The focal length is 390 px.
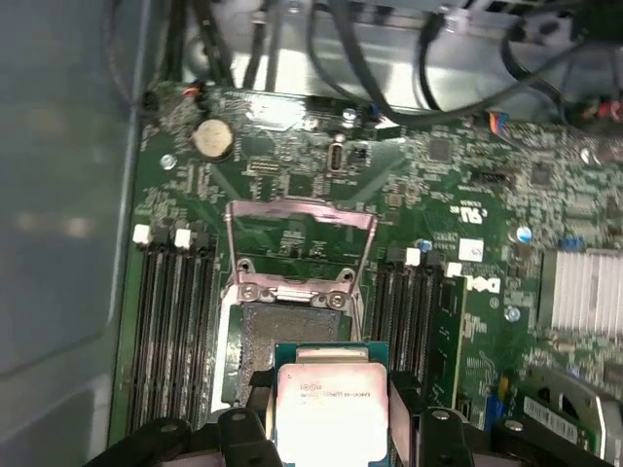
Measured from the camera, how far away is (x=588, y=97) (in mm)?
227

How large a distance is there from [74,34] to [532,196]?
0.232 meters

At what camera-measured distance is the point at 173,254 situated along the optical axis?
0.662 feet

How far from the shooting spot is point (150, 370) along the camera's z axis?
0.671 ft

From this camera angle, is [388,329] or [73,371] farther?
[388,329]

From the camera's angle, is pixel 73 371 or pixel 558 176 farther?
pixel 558 176

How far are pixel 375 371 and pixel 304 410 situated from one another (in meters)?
0.029

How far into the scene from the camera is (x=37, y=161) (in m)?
0.133

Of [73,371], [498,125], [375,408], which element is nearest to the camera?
[375,408]

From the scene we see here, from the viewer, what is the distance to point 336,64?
0.226 m

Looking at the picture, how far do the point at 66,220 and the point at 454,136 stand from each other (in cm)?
19.5

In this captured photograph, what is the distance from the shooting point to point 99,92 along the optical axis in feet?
0.550

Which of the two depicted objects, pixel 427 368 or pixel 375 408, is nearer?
pixel 375 408

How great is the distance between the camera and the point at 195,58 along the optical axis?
225mm

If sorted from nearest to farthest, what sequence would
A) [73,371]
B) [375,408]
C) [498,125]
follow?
1. [375,408]
2. [73,371]
3. [498,125]

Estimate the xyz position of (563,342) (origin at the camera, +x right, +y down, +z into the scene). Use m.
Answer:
(0.141, 0.059, 0.213)

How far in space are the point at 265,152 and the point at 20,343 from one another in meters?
0.137

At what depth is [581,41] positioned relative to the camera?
17.1cm

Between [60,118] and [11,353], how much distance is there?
86 mm

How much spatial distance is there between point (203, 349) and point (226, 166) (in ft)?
0.326

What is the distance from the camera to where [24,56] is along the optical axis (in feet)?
0.400

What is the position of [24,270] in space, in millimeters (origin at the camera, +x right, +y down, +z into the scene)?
(-101, 11, 133)

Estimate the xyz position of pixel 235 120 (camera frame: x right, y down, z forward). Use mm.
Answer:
(-42, -65, 210)
